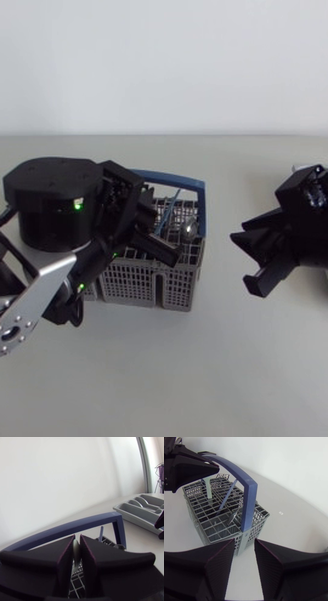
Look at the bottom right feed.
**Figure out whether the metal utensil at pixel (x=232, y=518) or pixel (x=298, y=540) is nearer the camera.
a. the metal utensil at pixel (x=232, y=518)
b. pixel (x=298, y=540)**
a. the metal utensil at pixel (x=232, y=518)

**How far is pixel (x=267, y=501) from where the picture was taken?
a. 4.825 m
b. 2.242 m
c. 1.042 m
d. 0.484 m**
d. 0.484 m

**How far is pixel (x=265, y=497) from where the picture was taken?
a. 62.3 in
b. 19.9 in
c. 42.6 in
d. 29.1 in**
b. 19.9 in

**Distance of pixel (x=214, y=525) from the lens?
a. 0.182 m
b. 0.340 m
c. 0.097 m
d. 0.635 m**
a. 0.182 m

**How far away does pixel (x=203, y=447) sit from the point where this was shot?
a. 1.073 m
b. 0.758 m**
a. 1.073 m

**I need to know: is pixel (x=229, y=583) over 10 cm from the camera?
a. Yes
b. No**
a. Yes

